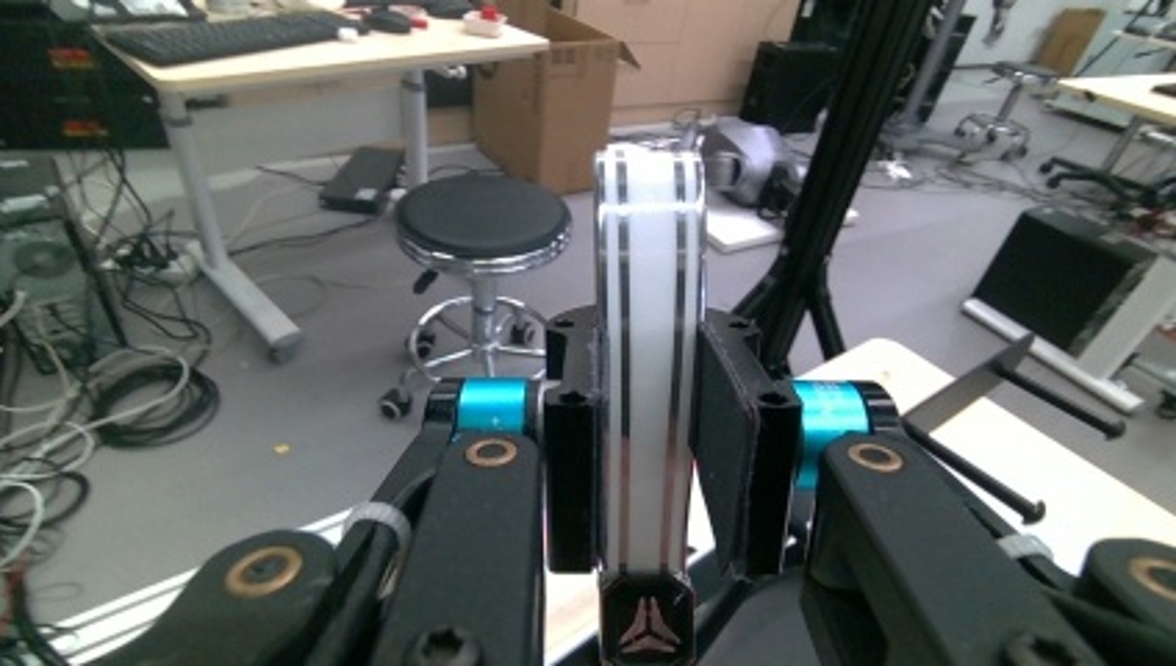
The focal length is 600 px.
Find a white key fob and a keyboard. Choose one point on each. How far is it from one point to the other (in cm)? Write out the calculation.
White key fob: at (647, 417), depth: about 9.3 cm
Keyboard: at (220, 34), depth: about 107.5 cm
Difference in the image plane: about 86.5 cm
Depth difference = 107.5 - 9.3 = 98.2 cm
Total distance = sqrt(difference in the image plane^2 + depth difference^2) = sqrt(86.5^2 + 98.2^2) = 130.9 cm
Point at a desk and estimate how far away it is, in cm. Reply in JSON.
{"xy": [278, 65], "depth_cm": 106.2}
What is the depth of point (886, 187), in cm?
278.1
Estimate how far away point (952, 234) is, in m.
2.429
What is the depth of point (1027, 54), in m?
3.634
